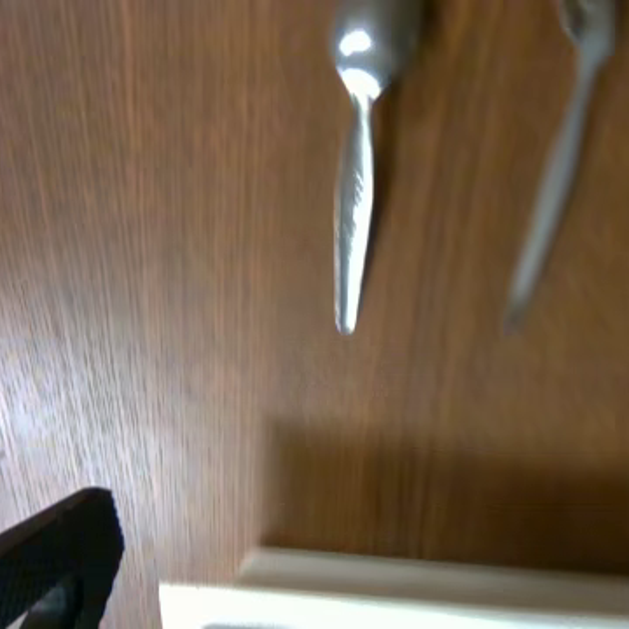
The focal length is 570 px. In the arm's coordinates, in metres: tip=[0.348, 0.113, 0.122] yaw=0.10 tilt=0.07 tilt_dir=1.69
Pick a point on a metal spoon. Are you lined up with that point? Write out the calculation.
Metal spoon: at (378, 27)
Where the gripper would land: (391, 273)
Offset right in the image ≈ -0.005 m
Offset up in the image ≈ 0.084 m
Image right, in the arm's axes = (cos(yaw), sin(yaw)) = (cos(0.10), sin(0.10)) = (0.995, 0.100)
Image up, in the arm's axes = (-sin(yaw), cos(yaw)) = (-0.100, 0.995)
Move = offset right × image right + offset up × image up = -0.005 × (0.995, 0.100) + 0.084 × (-0.100, 0.995) = (-0.013, 0.083) m
Goal = tip + move = (0.348, 0.113) + (-0.013, 0.083) = (0.335, 0.196) m
Distance to move = √((-0.013)² + 0.083²) = 0.084 m
Lined up (within 0.02 m)? 0.084 ≥ 0.02, so no
